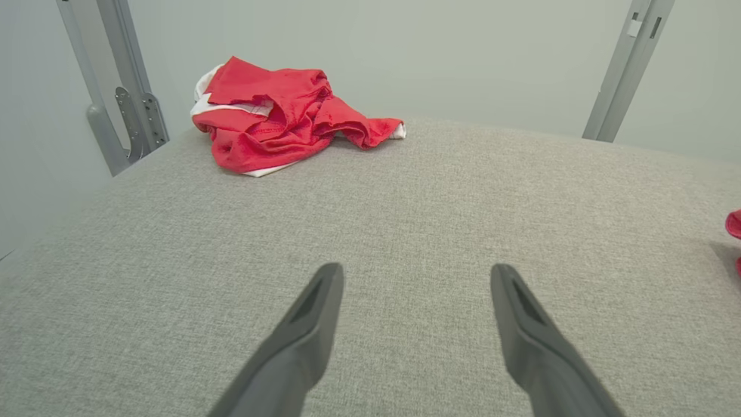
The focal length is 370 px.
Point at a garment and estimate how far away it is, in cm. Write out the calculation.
Pixel: (273, 115)
Endpoints: (192, 108), (386, 138)
Apparent span = √((386 − 192)² + (138 − 108)²) = 196 px
Physical span ≈ 18.6 cm
Depth = focal length × physical span ÷ apparent span = 370 × 18.6 ÷ 196 = 35.1 cm
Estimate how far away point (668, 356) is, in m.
0.20
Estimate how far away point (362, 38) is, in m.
0.66
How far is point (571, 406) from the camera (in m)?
0.07
